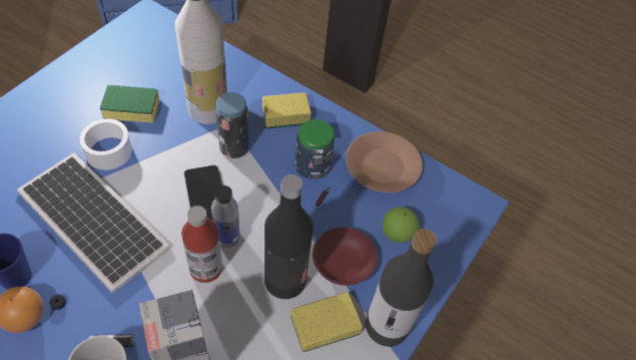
[request] The sponge at (326, 322) and the plate at (384, 161): which is further from the camera?
[reply] plate
[request] how far between the sponge at (326, 322) and the plate at (384, 161)
Use cm.
[reply] 39.0
[request] How far into the scene is pixel (349, 164), counting from the camera (cm)?
[reply] 122.3
[request] Can you tell how far the keyboard at (94, 222) is from the camera (cm)?
[reply] 110.2
[request] Depth to pixel (215, 266), please. Use cm.
[reply] 103.7
[request] Which is further into the scene, pixel (315, 217) or pixel (405, 126)?
[reply] pixel (405, 126)
